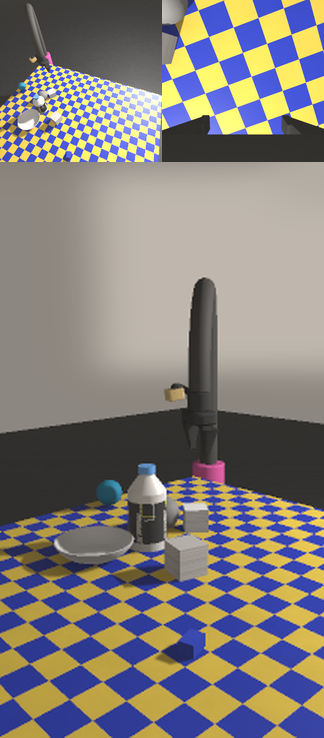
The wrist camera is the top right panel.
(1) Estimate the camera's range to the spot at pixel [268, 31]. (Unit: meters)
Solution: 0.225 meters.
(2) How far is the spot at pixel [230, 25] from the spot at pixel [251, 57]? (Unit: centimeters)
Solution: 6.1 centimeters.
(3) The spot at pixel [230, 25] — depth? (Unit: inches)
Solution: 8.8 inches.
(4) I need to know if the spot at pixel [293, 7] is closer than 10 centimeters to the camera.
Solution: No.
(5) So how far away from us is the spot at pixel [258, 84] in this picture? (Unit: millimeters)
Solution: 240 millimeters.
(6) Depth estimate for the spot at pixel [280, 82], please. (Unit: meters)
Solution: 0.239 meters.
